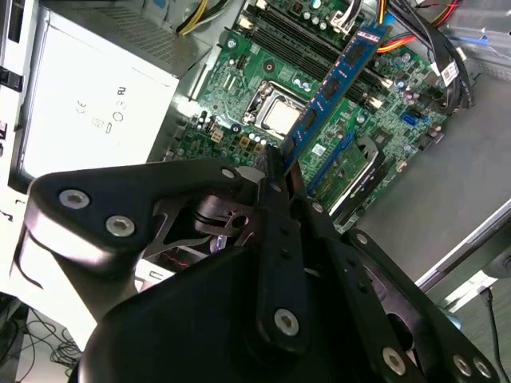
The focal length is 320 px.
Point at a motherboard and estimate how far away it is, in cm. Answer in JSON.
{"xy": [283, 45], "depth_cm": 30.2}
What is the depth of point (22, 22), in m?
0.166
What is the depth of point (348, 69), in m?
0.140
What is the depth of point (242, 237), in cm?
10.7
